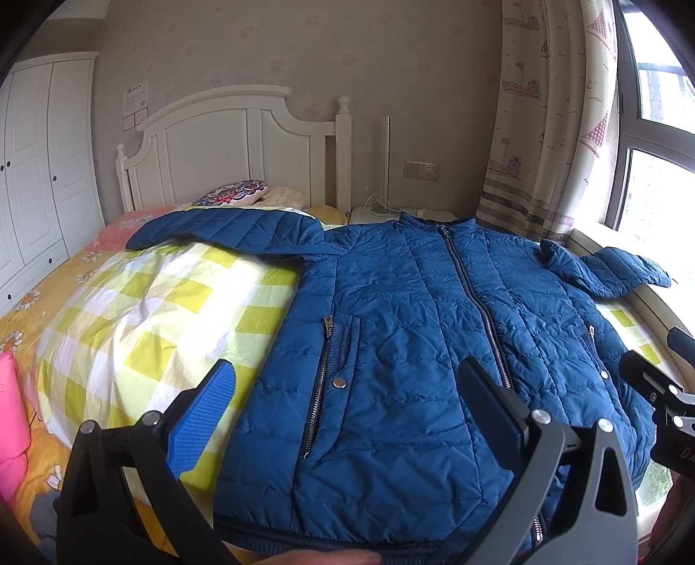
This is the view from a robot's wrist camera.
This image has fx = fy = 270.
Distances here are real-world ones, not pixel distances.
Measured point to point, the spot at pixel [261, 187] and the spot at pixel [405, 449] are 111 centimetres apart.
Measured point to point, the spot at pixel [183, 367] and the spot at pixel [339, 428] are 18 centimetres apart.
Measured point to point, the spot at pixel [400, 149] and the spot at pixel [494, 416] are 128 centimetres apart.
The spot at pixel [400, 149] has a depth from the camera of 113 centimetres.
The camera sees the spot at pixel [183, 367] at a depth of 25 centimetres.
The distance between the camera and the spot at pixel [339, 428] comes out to 19 centimetres.
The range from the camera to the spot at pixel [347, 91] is 100 centimetres.
